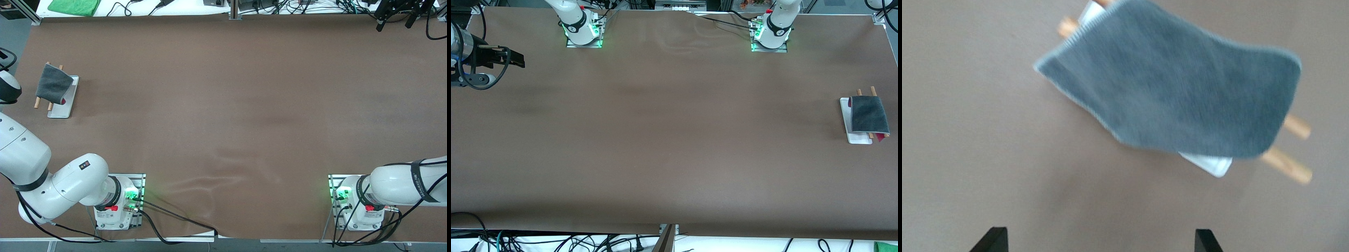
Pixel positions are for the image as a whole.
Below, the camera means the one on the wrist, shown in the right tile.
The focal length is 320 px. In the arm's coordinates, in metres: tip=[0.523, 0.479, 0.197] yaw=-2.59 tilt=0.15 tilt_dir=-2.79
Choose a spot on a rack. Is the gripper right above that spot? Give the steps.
Rack: at (1285, 159)
Spot straight below the gripper: (1089, 148)
Error right in the image ≈ 0.165 m
Error up in the image ≈ 0.008 m, after correcting for the viewing angle (in raw pixels, the point is below the landing spot)
Image right, in the arm's axes = (cos(yaw), sin(yaw)) = (cos(-2.59), sin(-2.59)) = (-0.852, -0.524)
Image up, in the arm's axes = (-sin(yaw), cos(yaw)) = (0.524, -0.852)
Move = error right × image right + error up × image up = 0.165 × (-0.852, -0.524) + 0.008 × (0.524, -0.852) = (-0.136, -0.093) m
Goal = tip + move = (0.523, 0.479) + (-0.136, -0.093) = (0.387, 0.386) m
Distance to move = √((-0.136)² + (-0.093)²) = 0.165 m
Lined up (within 0.02 m)? 0.165 ≥ 0.02, so no
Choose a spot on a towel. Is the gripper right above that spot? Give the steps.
Towel: at (1173, 89)
Spot straight below the gripper: (1089, 148)
Error right in the image ≈ 0.063 m
Error up in the image ≈ 0.070 m
Image right, in the arm's axes = (cos(yaw), sin(yaw)) = (cos(-2.59), sin(-2.59)) = (-0.852, -0.524)
Image up, in the arm's axes = (-sin(yaw), cos(yaw)) = (0.524, -0.852)
Move = error right × image right + error up × image up = 0.063 × (-0.852, -0.524) + 0.070 × (0.524, -0.852) = (-0.017, -0.093) m
Goal = tip + move = (0.523, 0.479) + (-0.017, -0.093) = (0.506, 0.386) m
Distance to move = √((-0.017)² + (-0.093)²) = 0.095 m
Lined up (within 0.02 m)? 0.095 ≥ 0.02, so no
